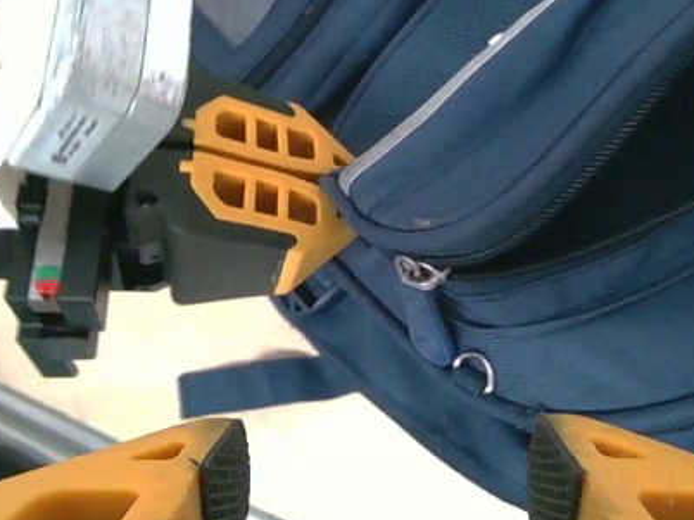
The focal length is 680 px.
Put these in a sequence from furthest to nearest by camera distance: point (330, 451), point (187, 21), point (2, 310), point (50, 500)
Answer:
point (2, 310), point (330, 451), point (187, 21), point (50, 500)

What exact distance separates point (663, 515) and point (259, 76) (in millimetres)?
274

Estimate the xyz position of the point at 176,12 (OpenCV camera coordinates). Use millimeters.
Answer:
(-34, -49, 133)

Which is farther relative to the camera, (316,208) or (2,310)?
(2,310)

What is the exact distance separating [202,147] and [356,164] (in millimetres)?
45

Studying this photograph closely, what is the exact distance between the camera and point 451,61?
0.23 meters

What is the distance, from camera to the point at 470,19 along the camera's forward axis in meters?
0.23

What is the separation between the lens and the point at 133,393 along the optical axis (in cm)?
42.6

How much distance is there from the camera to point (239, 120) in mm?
205

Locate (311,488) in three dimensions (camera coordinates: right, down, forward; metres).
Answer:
(-0.018, 0.116, 0.358)

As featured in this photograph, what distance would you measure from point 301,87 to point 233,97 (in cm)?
9.0

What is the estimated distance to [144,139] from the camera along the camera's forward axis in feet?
0.47

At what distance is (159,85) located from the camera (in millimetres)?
131

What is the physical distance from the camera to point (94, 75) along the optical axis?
0.13 m

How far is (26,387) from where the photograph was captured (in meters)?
0.48

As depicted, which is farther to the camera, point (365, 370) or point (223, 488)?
point (365, 370)

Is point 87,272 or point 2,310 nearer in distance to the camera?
point 87,272

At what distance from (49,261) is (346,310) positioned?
0.12 m

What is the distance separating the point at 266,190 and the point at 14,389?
366 mm

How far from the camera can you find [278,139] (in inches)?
8.20

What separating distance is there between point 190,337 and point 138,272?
0.21 meters

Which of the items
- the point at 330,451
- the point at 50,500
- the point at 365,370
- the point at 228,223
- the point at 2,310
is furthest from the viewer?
the point at 2,310

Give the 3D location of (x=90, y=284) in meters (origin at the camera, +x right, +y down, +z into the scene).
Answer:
(-0.063, 0.006, 0.172)
